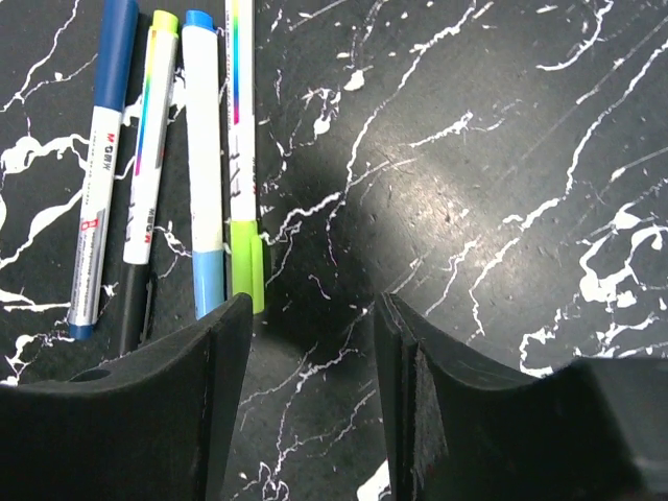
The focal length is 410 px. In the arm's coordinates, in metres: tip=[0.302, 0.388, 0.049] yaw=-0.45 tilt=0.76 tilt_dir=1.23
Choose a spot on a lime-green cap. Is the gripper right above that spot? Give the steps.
Lime-green cap: at (165, 21)
Going straight down, the gripper lands at: (320, 284)
Error right in the image ≈ -0.059 m
Error up in the image ≈ 0.103 m
Image right, in the arm's axes = (cos(yaw), sin(yaw)) = (cos(-0.45), sin(-0.45)) = (0.900, -0.435)
Image up, in the arm's axes = (-sin(yaw), cos(yaw)) = (0.435, 0.900)
Move = error right · image right + error up · image up = -0.059 · (0.900, -0.435) + 0.103 · (0.435, 0.900) = (-0.008, 0.118) m
New position = tip + move = (0.302, 0.388) + (-0.008, 0.118) = (0.294, 0.506) m
Length of the move = √((-0.008)² + 0.118²) = 0.118 m
Lined up (within 0.02 m)? 0.118 ≥ 0.02, so no
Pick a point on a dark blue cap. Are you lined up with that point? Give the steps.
Dark blue cap: at (115, 63)
Going straight down, the gripper lands at: (320, 284)
Error right in the image ≈ -0.079 m
Error up in the image ≈ 0.088 m
Image right, in the arm's axes = (cos(yaw), sin(yaw)) = (cos(-0.45), sin(-0.45)) = (0.900, -0.435)
Image up, in the arm's axes = (-sin(yaw), cos(yaw)) = (0.435, 0.900)
Move = error right · image right + error up · image up = -0.079 · (0.900, -0.435) + 0.088 · (0.435, 0.900) = (-0.033, 0.114) m
New position = tip + move = (0.302, 0.388) + (-0.033, 0.114) = (0.269, 0.502) m
Length of the move = √((-0.033)² + 0.114²) = 0.119 m
Lined up (within 0.02 m)? 0.119 ≥ 0.02, so no
